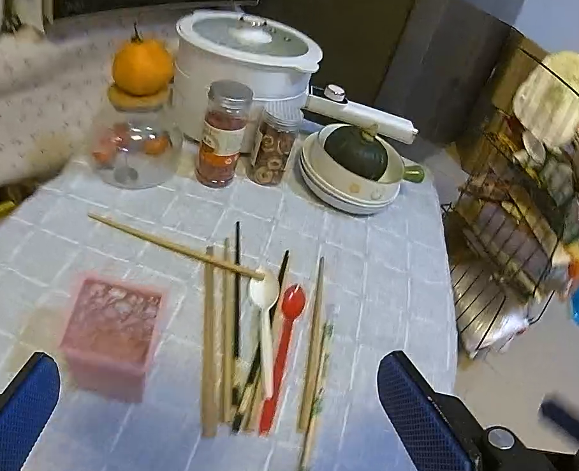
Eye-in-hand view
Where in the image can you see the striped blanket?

No striped blanket in this image

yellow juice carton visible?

No

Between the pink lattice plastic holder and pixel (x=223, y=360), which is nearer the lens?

The pink lattice plastic holder

